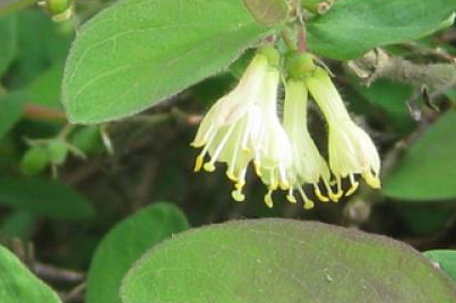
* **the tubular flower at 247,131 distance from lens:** 8.1 in.
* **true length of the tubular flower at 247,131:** 0.7 in.
